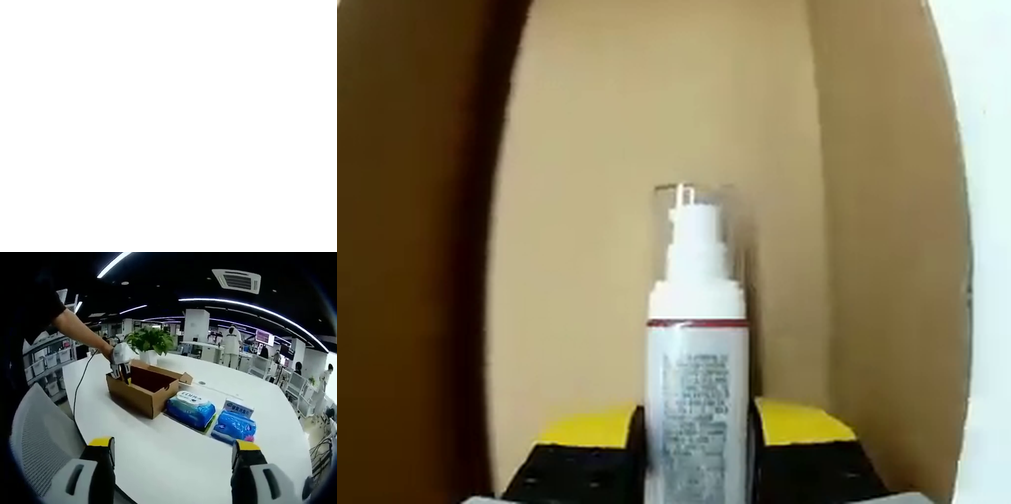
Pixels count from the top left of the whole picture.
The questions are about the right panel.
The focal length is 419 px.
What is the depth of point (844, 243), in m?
0.128
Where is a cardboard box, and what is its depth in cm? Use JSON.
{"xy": [688, 4], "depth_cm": 16.6}
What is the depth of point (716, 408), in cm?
10.0
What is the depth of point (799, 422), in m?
0.091
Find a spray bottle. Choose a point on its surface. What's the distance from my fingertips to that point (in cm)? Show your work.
Where the fingertips would meet: pixel (677, 385), depth ≈ 12.4 cm
Spray bottle: pixel (696, 418), depth ≈ 9.9 cm
Forward = object depth - fingertip depth = 9.9 - 12.4 = -2.5 cm
Right of the fingertips ≈ 0.5 cm
Down from the fingertips ≈ -0.1 cm
Straight-line distance = √(forward² + right² + down²) = √((-2.5)² + 0.5² + (-0.1)²) = 2.6 cm
